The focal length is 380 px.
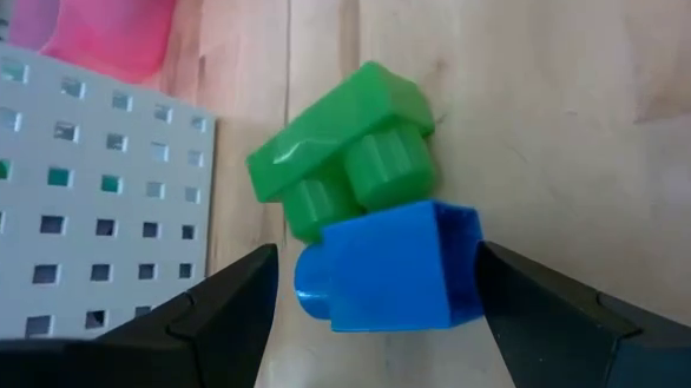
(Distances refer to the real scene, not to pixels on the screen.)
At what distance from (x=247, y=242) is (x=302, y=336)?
0.186 feet

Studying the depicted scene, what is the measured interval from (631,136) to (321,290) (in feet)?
0.31

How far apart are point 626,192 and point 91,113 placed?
0.20 meters

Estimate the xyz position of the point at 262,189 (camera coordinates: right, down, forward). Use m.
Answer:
(-0.030, -0.002, 0.139)

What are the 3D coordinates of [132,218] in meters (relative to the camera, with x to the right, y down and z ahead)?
(-0.101, 0.012, 0.180)

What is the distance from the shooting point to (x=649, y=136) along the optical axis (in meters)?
0.10

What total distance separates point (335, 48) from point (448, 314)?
5.00 inches

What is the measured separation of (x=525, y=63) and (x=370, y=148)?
0.06m

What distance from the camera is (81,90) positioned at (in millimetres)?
168

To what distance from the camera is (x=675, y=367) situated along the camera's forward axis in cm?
4.9

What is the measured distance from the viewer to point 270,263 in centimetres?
9.7

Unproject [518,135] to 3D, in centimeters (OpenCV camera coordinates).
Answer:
(5.2, -1.8, 11.6)

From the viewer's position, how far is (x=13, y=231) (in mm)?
145

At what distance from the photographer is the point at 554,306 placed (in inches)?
2.83

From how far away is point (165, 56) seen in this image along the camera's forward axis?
0.28 m

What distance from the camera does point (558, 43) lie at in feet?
0.37

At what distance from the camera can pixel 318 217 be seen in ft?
0.42

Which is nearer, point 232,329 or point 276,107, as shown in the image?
point 232,329

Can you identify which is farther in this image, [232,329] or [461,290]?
[461,290]

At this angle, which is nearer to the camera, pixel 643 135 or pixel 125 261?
pixel 643 135

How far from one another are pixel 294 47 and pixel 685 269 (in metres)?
0.17

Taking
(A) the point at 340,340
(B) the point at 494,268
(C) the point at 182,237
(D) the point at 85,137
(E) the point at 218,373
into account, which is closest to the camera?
(E) the point at 218,373

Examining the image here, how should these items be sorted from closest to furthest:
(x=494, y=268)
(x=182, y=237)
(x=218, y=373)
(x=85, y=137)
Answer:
(x=218, y=373), (x=494, y=268), (x=85, y=137), (x=182, y=237)
